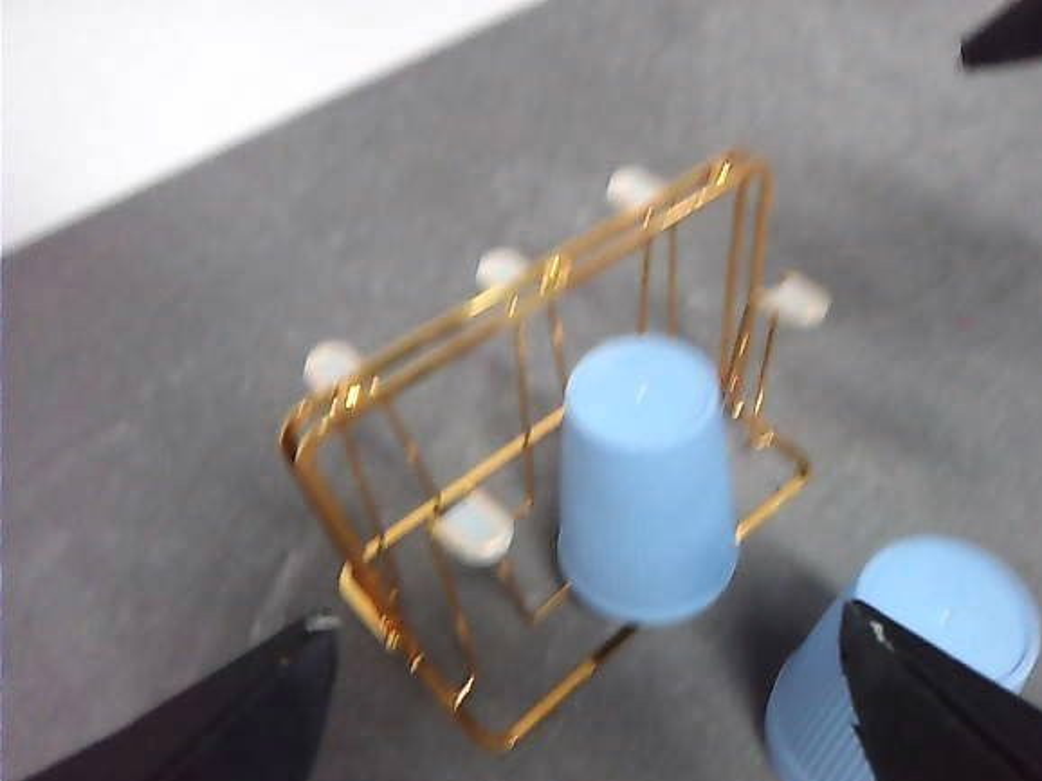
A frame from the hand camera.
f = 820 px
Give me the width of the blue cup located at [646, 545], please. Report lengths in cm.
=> 6.5 cm
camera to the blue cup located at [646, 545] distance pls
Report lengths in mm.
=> 314 mm
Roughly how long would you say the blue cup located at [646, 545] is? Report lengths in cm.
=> 12.1 cm
